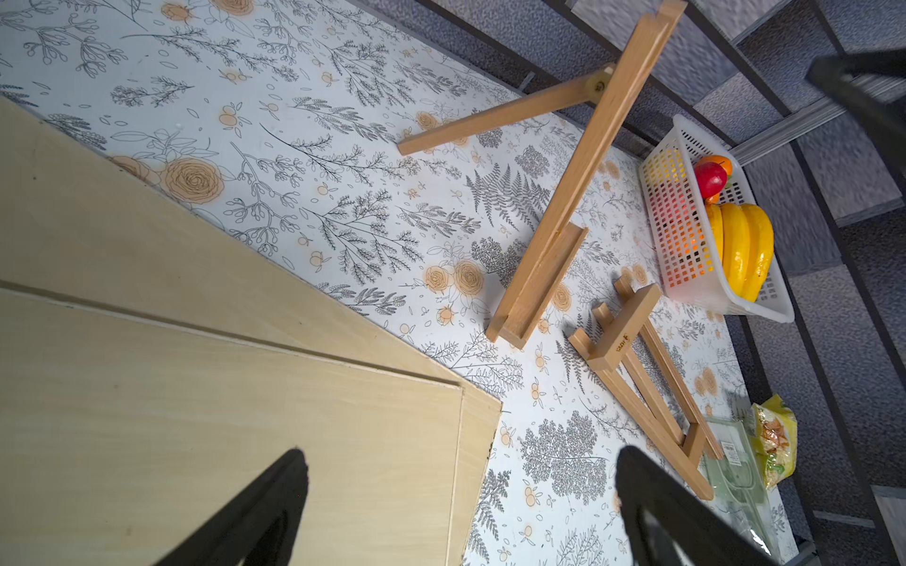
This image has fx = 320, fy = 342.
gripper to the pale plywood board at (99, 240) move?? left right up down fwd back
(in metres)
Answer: Left: 0.238 m, up: 0.015 m and forward: 0.137 m
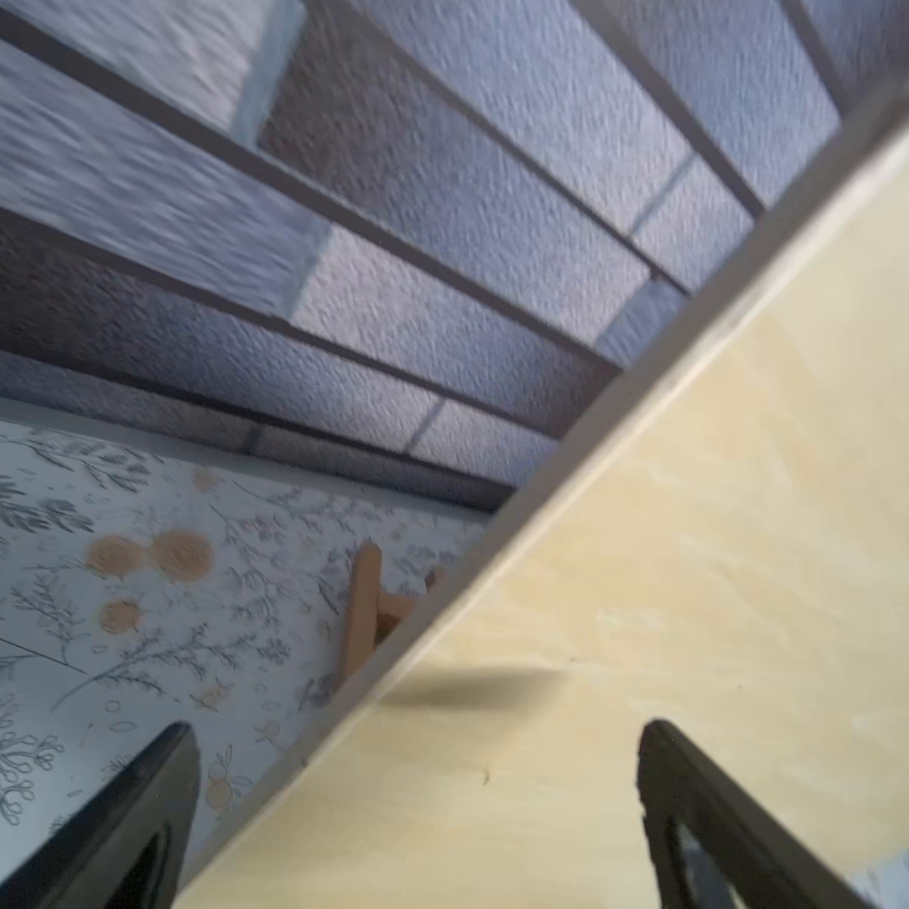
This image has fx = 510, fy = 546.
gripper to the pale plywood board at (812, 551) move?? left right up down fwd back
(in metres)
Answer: Right: 0.074 m, up: 0.030 m and forward: 0.015 m
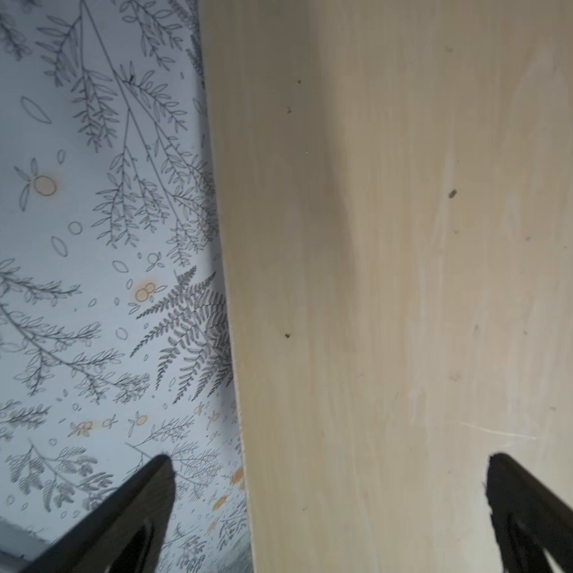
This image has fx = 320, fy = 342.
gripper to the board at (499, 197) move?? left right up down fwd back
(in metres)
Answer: Right: 0.078 m, up: 0.055 m and forward: 0.086 m
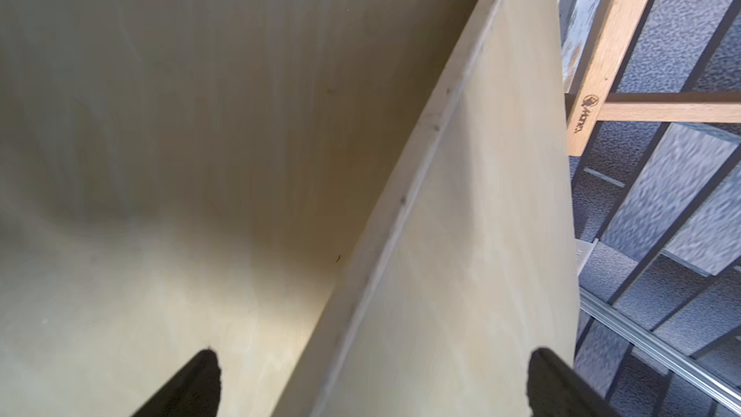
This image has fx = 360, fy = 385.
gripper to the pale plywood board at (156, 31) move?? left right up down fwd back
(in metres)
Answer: Left: 0.046 m, up: 0.076 m and forward: 0.018 m
